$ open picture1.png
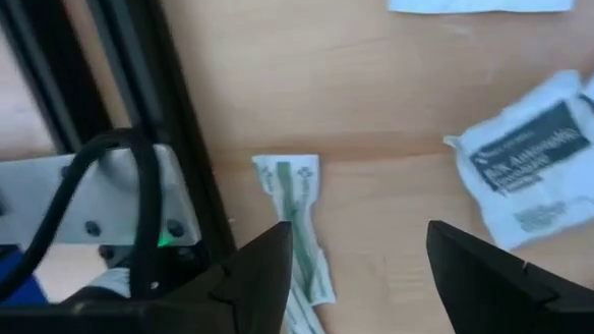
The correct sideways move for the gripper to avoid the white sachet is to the left.
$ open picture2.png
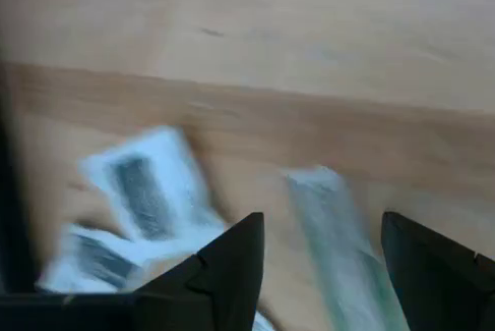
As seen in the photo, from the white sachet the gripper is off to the right.
